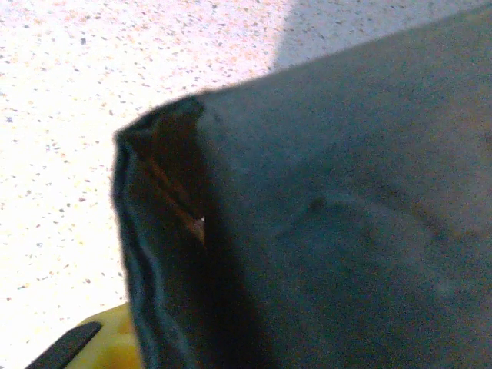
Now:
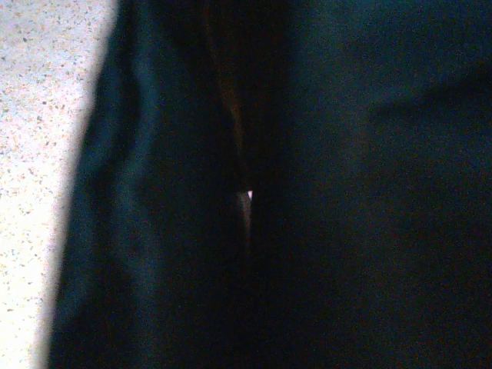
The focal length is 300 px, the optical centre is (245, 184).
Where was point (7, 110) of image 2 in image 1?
out of view
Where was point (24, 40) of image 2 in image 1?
out of view
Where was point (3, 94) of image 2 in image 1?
out of view
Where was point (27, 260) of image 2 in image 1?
out of view
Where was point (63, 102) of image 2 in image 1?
out of view
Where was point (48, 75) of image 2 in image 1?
out of view
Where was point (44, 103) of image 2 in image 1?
out of view
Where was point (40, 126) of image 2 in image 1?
out of view
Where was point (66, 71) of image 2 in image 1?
out of view
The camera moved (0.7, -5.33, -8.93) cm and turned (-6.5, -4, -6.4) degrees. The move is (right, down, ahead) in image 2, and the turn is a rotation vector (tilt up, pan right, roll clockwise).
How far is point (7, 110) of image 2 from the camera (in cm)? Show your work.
In image 1: out of view, so can't triangulate
Depth ~ 27.4 cm
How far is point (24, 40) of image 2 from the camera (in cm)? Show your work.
In image 1: out of view, so can't triangulate
Depth ~ 28.4 cm
